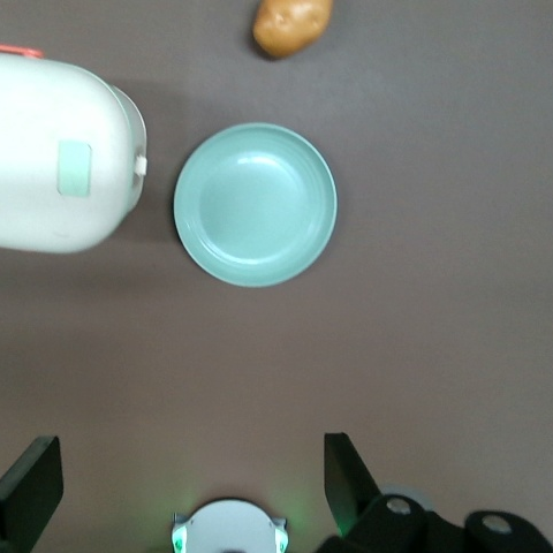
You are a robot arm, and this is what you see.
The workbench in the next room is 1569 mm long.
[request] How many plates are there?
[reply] One plate
[request] Along the approach direction, how far must the gripper still advance to reach the cooker seen at (x=25, y=150)? [inches] Reply in plain English.
[reply] The cooker seen at (x=25, y=150): 8.8in.
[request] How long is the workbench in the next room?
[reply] The workbench in the next room is 1569 mm long.
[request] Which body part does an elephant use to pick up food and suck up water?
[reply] An elephant uses its trunk.
[request] How much do the fingers need to go left or right to get in line with the cooker seen at (x=25, y=150)? [inches] Reply in plain English.
[reply] Just about 6.1in to the left.
[request] how far is the cooker seen at (x=25, y=150) off the gripper line vertically in the hand cam
[inches] Reply in plain English.
[reply] Shift 5.1in up to line up.
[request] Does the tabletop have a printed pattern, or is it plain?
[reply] Plain, no pattern
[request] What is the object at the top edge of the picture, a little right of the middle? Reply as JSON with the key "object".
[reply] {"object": "potato"}
